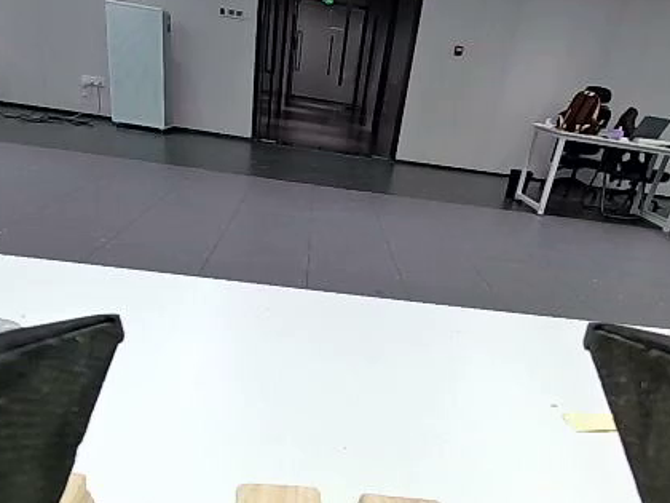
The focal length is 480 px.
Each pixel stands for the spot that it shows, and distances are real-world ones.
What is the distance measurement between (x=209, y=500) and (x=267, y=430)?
5.3cm

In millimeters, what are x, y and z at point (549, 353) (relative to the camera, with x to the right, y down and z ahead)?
(179, 85, 389)

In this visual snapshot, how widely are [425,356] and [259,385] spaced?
0.130 m

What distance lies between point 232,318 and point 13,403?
312 millimetres

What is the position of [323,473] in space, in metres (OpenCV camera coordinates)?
(-0.006, 0.111, 0.233)

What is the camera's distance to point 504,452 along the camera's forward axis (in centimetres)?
26.4

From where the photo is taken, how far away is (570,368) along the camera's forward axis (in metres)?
0.370

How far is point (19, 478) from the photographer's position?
6.7 cm

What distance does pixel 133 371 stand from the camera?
0.293 metres

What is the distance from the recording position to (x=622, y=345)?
8.3 cm

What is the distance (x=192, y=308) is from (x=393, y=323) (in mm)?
162

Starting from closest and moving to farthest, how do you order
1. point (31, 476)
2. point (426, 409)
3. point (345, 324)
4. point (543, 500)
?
point (31, 476) < point (543, 500) < point (426, 409) < point (345, 324)

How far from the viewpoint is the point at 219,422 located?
0.260 m

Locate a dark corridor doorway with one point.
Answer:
(335,21)

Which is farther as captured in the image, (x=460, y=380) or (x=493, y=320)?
(x=493, y=320)

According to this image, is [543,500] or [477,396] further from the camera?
[477,396]

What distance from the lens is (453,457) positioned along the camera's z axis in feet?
0.839

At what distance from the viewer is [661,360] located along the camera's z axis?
0.237 ft
